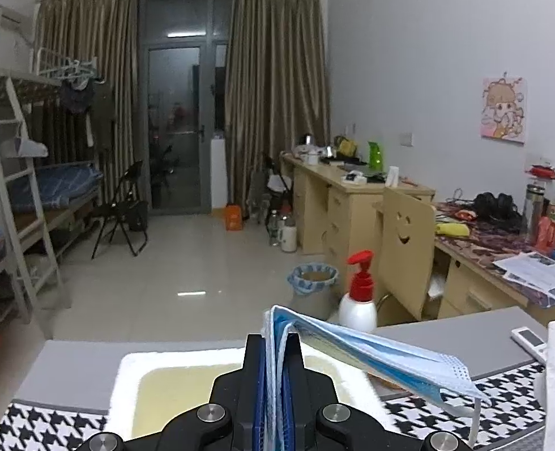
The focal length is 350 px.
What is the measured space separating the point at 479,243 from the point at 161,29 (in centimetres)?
379.8

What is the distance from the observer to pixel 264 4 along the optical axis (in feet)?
10.838

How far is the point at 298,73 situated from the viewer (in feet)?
11.783

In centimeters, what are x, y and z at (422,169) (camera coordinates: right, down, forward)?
(91.7, -36.8, 206.2)

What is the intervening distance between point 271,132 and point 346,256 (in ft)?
7.113

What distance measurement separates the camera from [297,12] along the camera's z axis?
3388 mm

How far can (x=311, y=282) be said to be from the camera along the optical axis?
5.781ft

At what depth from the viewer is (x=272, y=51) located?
3.470 metres

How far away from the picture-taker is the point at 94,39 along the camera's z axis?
119.40 inches

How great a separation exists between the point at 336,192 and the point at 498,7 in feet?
4.674

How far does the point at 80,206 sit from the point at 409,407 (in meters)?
3.061

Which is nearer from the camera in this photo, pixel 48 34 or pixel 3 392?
pixel 3 392

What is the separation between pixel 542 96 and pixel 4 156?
8.775ft

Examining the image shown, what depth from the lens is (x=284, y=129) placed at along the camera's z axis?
147.15 inches

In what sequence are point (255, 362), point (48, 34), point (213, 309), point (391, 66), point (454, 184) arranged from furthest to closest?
point (48, 34)
point (391, 66)
point (213, 309)
point (454, 184)
point (255, 362)

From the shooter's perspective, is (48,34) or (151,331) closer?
(151,331)

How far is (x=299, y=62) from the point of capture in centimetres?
355.7

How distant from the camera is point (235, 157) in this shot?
144.91 inches

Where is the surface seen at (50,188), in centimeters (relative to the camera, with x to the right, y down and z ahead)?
(-207.3, -38.1, 270.1)

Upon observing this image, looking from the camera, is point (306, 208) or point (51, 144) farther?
point (51, 144)

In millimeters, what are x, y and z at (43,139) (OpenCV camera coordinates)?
(-2598, -1026, 3197)

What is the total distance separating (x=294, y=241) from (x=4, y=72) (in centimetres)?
248.3

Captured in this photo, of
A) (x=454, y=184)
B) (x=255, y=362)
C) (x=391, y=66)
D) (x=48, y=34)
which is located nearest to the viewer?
(x=255, y=362)
